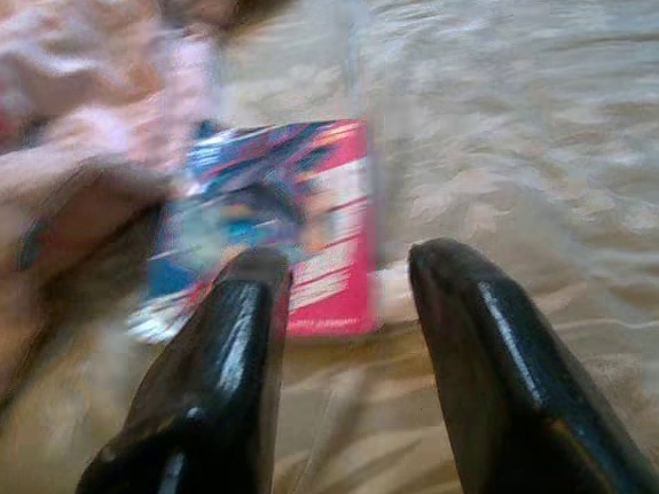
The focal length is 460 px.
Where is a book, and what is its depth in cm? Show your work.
Position in the image: (283, 187)
Endpoints: (158, 232), (373, 227)
Size in pixels = sqrt((373 - 158)^2 + (232 - 227)^2) = 215 px
Physical size ≈ 15.5 cm
Distance from the camera = focal length * physical size / size in pixels = 460 * 15.5 / 215 = 33.2 cm
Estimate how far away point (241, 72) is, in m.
0.49
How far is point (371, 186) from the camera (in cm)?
35.6
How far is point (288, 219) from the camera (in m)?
0.34
